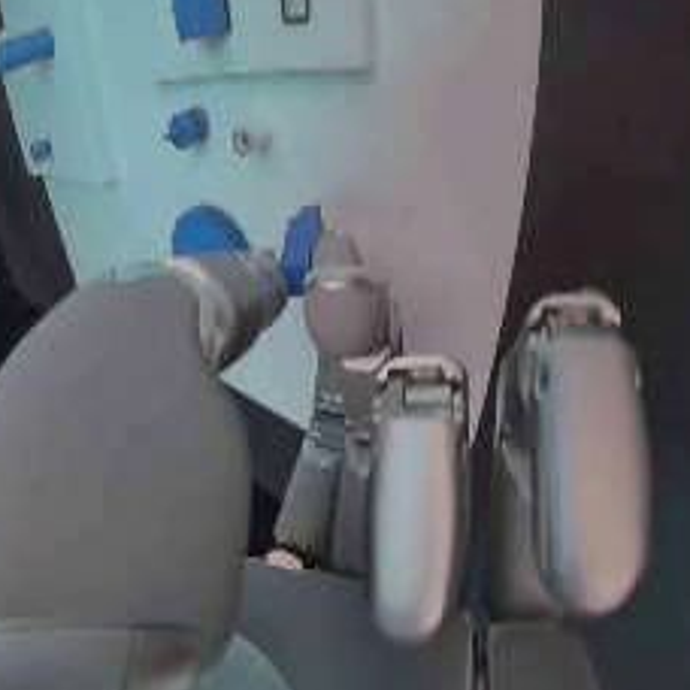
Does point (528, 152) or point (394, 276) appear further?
point (394, 276)

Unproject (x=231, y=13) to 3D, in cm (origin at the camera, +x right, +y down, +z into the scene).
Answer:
(-3.8, -10.0, 13.1)

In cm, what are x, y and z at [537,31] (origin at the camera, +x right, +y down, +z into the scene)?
(5.7, -6.7, 9.8)

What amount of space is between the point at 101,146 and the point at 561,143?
245 millimetres

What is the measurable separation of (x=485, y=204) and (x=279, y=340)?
128mm

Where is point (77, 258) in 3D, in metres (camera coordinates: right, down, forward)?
(-0.256, -0.067, 0.338)

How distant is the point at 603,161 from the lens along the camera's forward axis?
0.106m

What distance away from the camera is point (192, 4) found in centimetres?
11.9

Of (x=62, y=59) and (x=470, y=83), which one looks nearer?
(x=470, y=83)

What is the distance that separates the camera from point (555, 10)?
9.3cm

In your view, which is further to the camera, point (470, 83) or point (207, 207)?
point (207, 207)

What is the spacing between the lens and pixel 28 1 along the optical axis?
189 mm

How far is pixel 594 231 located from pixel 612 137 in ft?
0.079

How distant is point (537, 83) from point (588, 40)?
0.018m

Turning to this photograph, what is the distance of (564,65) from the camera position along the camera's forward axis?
9.9cm

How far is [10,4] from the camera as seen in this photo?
20.1 cm

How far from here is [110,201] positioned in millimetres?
253

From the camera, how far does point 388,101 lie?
12.9cm

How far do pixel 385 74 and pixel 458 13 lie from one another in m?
0.029

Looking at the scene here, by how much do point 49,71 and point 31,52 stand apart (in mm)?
33

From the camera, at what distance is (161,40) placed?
0.154 meters
